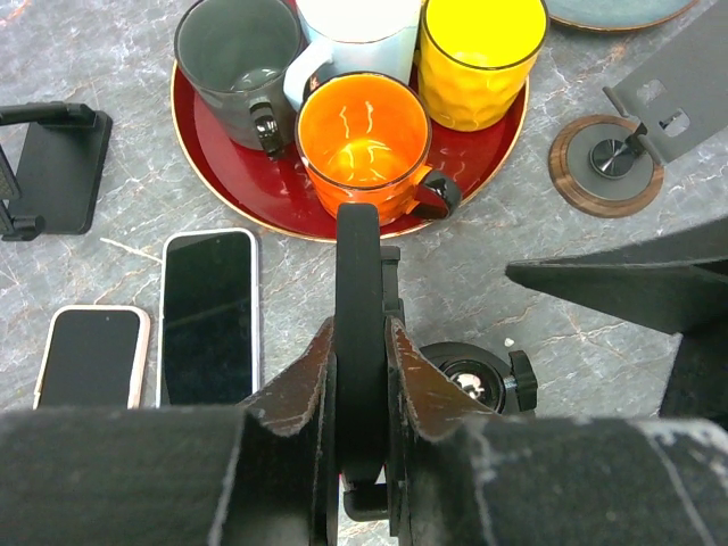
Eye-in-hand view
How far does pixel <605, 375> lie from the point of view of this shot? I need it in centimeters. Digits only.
33.2
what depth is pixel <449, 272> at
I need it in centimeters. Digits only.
35.5
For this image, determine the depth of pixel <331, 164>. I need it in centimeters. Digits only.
36.4
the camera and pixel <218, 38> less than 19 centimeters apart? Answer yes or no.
No.
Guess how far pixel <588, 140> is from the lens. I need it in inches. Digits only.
14.6
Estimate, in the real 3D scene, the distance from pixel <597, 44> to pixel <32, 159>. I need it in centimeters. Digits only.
51.5
